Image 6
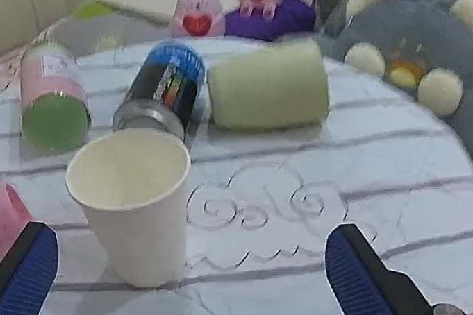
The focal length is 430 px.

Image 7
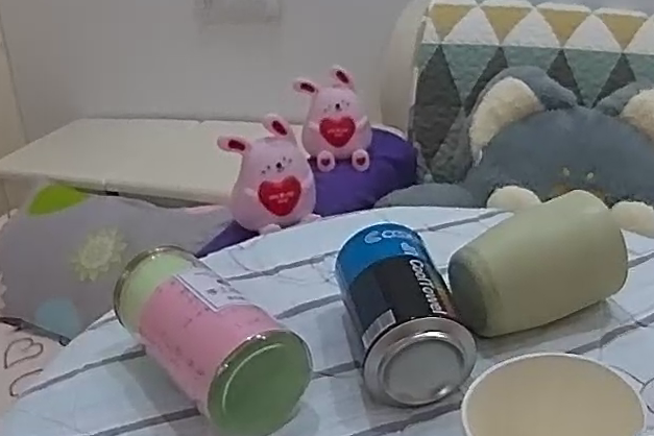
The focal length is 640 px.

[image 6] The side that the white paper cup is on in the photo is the left.
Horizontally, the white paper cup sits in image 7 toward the right.
